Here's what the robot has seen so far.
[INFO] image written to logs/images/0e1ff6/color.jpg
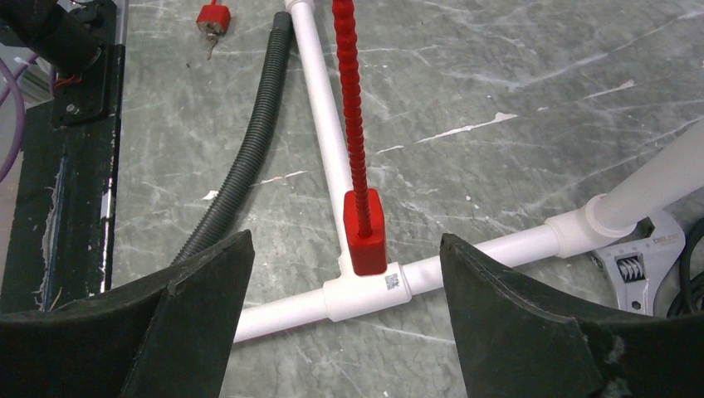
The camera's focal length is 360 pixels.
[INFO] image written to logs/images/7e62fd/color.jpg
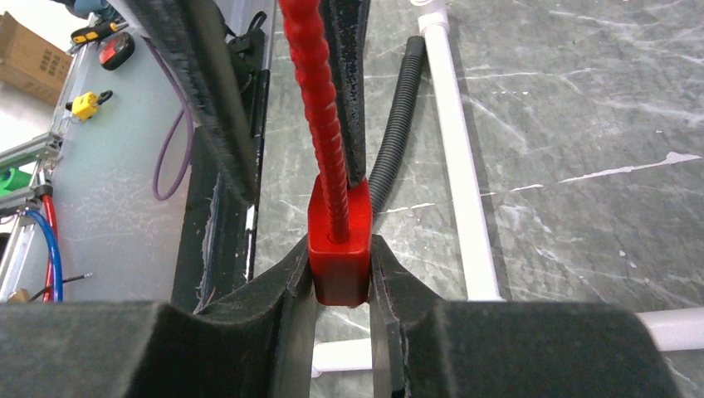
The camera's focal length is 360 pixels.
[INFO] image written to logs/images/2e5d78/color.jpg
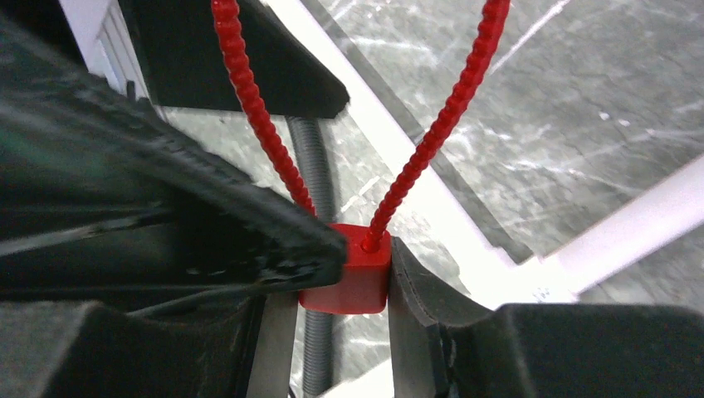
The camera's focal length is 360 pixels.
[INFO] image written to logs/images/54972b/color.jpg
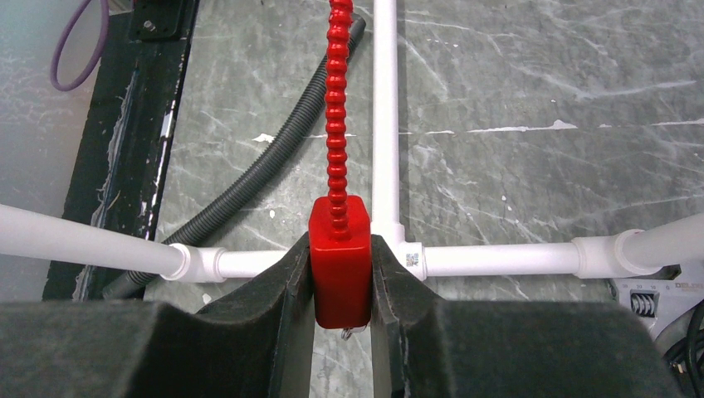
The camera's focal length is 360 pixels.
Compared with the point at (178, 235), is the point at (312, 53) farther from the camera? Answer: Yes
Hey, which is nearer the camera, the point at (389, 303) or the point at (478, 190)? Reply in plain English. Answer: Going with the point at (389, 303).
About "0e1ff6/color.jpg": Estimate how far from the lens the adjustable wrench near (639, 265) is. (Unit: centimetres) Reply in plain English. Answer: 27.5 cm or so.
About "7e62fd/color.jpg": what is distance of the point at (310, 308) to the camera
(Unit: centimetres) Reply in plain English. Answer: It's roughly 11.8 cm from the lens.
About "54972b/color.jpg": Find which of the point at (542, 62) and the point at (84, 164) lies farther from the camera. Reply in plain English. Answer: I'd go with the point at (84, 164).
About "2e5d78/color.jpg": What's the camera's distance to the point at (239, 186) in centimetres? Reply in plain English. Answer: Roughly 6.2 cm.
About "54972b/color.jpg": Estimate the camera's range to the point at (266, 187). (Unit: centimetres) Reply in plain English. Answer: I'd estimate 38.0 cm.
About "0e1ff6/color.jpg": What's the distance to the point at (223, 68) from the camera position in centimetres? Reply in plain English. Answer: The depth is 43.4 cm.
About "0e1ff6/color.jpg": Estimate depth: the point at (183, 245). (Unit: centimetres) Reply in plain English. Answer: Depth: 33.8 cm.
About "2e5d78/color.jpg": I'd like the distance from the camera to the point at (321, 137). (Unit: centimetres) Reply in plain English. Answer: About 32.9 cm from the camera.
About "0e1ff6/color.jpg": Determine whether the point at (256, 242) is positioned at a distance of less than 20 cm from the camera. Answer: No
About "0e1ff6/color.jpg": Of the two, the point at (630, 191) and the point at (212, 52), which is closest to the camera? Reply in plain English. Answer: Closer: the point at (630, 191)
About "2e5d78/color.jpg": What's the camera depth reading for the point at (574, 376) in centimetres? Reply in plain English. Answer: About 3.0 cm from the camera.
